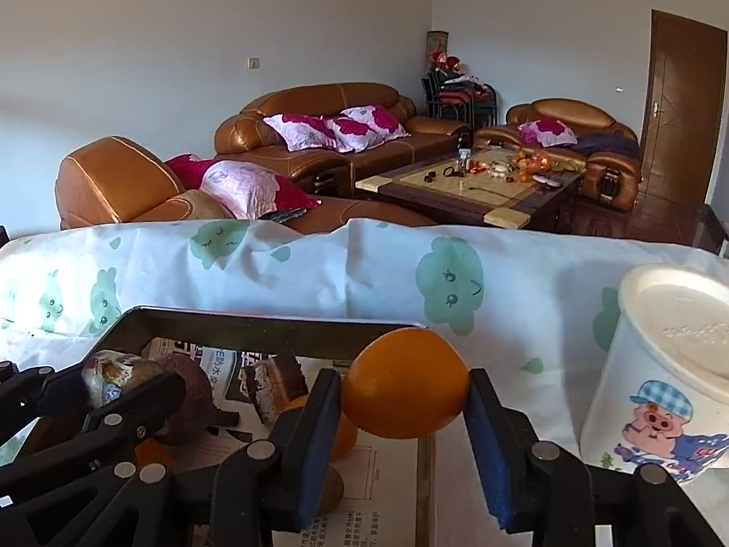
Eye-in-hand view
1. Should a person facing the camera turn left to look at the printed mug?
yes
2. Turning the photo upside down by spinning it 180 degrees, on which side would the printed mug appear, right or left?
left
